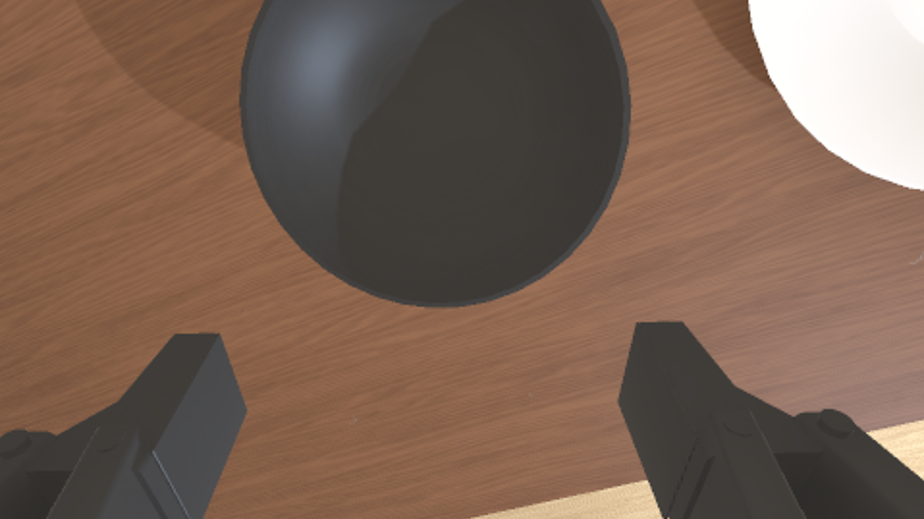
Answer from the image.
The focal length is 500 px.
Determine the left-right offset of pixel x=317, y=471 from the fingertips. left 9.4 cm
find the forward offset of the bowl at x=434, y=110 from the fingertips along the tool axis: 18.0 cm
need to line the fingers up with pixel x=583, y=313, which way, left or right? right
